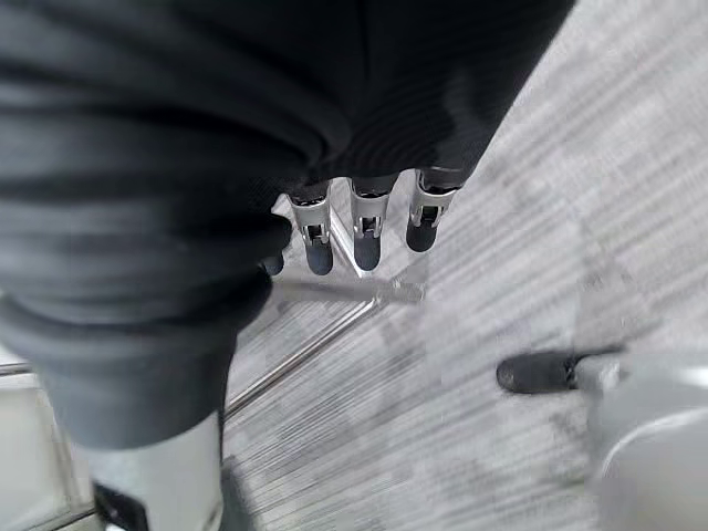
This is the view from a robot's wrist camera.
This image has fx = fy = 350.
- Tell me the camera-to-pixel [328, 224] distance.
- Approximately 16.6 centimetres
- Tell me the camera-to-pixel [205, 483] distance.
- Approximately 8.7 centimetres
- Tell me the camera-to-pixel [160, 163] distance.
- Approximately 5.0 centimetres
